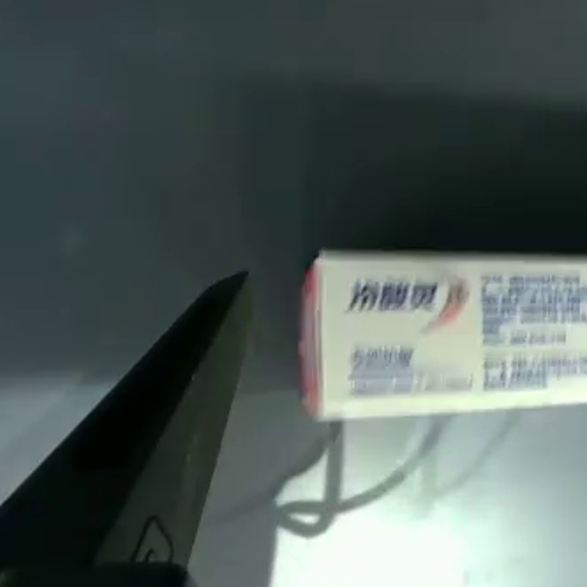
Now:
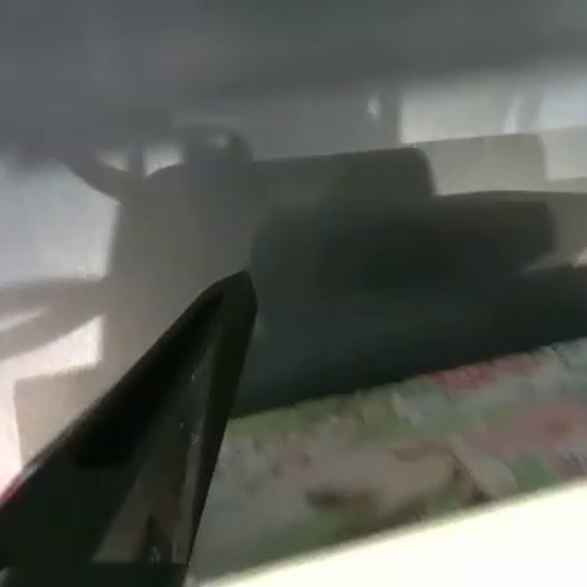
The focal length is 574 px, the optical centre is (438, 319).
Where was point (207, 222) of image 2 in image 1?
[427, 442]
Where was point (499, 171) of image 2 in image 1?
out of view
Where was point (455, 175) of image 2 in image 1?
[564, 425]
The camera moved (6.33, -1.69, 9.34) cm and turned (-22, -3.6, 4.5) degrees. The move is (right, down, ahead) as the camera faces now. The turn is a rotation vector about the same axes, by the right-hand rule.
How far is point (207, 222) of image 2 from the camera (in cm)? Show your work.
Same point in image 1: (427, 442)
Lens distortion: small
Corrected for the turn = (427, 442) rotated by (22, 3.6, -4.5) degrees = (464, 218)
Parallax in x = 464 - 207 = 257 px
Pixels from centre = 464 - 438 = 26 px
Depth = (focal length * move right - pixels from centre * move ahead) / parallax = (574 * 6.33 - 26 * 9.34) / 257 = (3633.42 - 242.84) / 257 = 3390.58 / 257 = 13.2 cm
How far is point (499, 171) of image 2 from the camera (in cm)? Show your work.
Same point in image 1: out of view, so can't triangulate
Depth by eye: about 14.3 cm
